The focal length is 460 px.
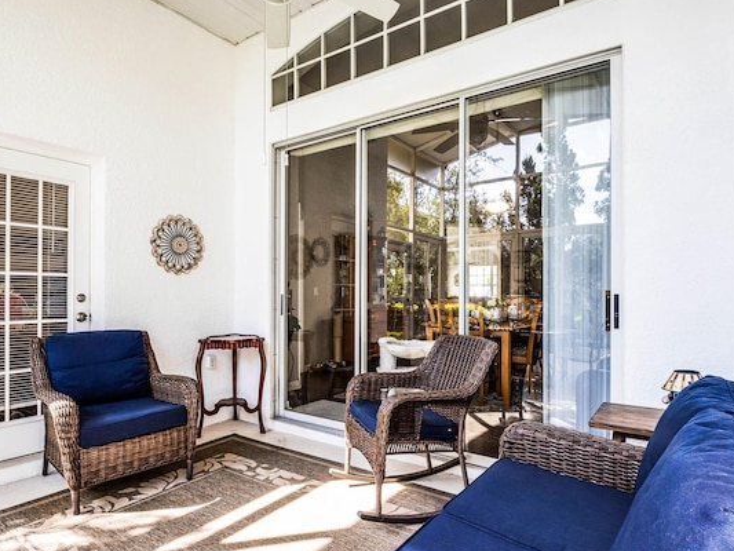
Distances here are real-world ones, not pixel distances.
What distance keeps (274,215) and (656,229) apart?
9.78ft

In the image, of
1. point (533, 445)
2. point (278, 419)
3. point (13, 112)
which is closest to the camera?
point (533, 445)

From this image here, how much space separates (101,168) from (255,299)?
1612mm

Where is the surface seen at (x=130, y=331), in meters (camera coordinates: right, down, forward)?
(-1.67, 0.39, 3.23)

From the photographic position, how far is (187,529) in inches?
90.3

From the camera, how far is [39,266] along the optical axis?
3191 millimetres

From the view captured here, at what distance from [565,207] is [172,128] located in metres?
3.18

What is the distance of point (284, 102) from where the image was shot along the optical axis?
13.4ft

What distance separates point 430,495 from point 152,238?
2.85 m

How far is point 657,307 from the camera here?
237 cm

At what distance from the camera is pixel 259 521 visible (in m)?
2.37

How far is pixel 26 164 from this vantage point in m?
3.13

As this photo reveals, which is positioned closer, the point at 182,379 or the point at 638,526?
the point at 638,526

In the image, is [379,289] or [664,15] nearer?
[664,15]

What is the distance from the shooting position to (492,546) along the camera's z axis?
4.22 ft

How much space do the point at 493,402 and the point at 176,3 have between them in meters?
3.98

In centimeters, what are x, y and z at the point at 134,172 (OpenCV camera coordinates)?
(-185, -81, 363)

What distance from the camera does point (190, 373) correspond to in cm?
401

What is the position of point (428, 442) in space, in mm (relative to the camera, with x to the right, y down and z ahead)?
(339, 916, 2501)

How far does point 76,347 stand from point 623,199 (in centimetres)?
344

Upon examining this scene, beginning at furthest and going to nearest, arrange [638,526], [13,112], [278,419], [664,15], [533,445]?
[278,419]
[13,112]
[664,15]
[533,445]
[638,526]

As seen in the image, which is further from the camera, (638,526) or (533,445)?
(533,445)

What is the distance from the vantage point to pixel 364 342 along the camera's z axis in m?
3.70
